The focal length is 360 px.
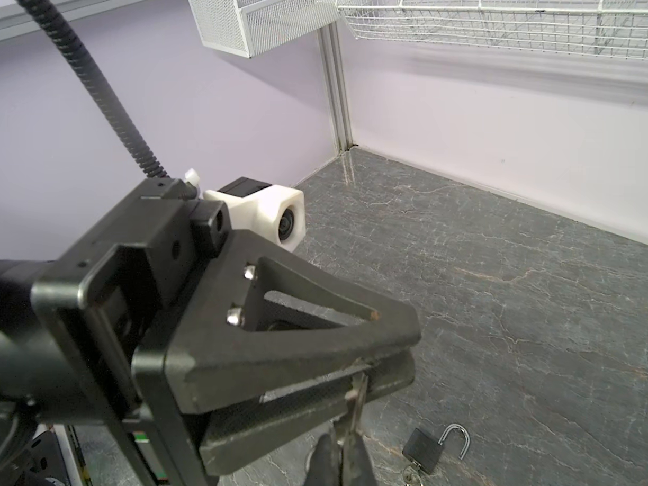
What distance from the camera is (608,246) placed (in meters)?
0.506

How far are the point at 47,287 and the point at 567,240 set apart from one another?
0.621 m

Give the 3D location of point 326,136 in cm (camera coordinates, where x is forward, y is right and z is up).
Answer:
(88.2, 1.0, 24.4)

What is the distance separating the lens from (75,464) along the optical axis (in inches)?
16.96

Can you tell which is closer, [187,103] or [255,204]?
[255,204]

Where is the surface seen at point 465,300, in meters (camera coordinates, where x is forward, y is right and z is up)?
(0.487, 0.198, -0.076)

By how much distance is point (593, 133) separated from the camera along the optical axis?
51.5 cm

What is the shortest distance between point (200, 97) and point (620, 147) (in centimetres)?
67.2

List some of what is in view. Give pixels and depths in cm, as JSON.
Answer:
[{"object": "small silver key", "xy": [358, 396], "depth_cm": 12.1}, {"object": "black padlock", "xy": [428, 449], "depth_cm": 35.4}]

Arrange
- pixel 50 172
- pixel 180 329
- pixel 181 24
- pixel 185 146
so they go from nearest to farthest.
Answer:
pixel 180 329 → pixel 50 172 → pixel 181 24 → pixel 185 146

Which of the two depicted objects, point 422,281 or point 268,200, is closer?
point 268,200

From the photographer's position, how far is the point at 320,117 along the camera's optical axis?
2.786 feet

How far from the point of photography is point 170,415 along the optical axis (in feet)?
0.339

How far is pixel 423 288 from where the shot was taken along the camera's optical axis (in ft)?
1.702

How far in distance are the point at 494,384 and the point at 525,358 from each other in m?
0.052

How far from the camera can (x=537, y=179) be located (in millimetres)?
604

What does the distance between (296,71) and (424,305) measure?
54.3cm

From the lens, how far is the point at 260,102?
0.735 m
